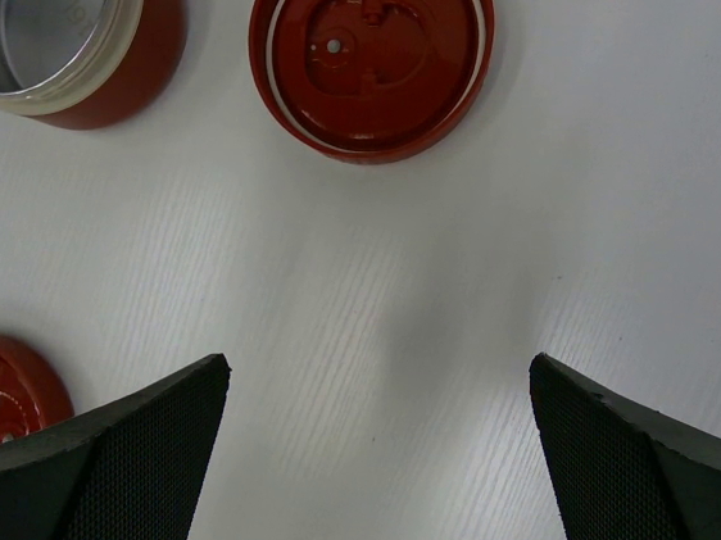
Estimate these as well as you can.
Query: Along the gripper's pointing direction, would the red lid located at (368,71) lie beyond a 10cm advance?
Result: yes
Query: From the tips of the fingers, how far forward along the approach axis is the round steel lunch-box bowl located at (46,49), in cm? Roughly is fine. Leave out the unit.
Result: 20
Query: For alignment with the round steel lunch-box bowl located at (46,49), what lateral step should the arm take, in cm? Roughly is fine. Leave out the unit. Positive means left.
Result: +18
